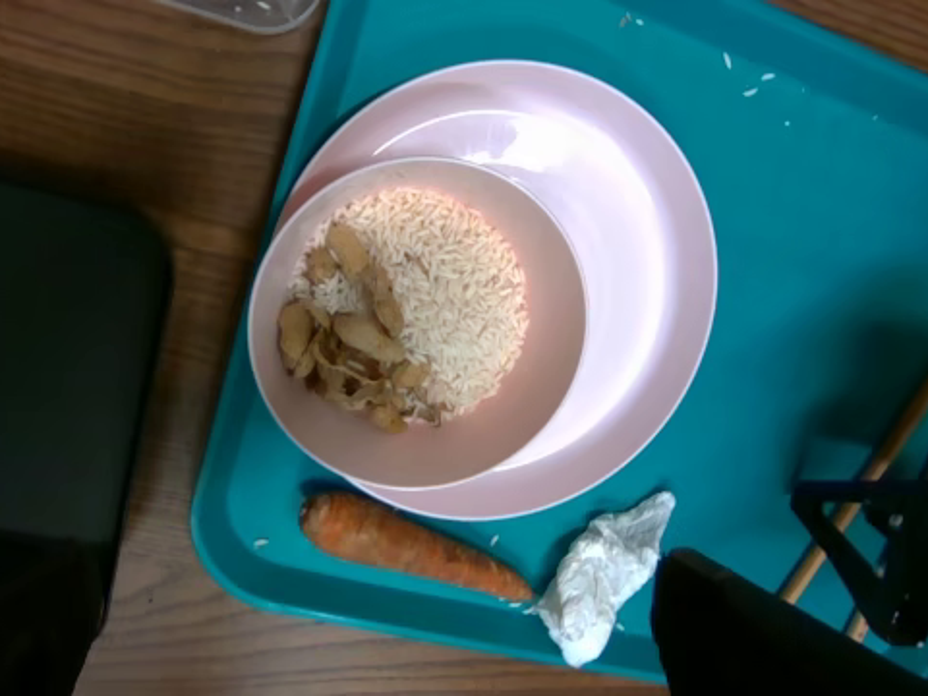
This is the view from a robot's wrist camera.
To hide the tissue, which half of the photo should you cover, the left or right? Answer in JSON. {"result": "right"}
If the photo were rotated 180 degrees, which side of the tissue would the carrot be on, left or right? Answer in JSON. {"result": "right"}
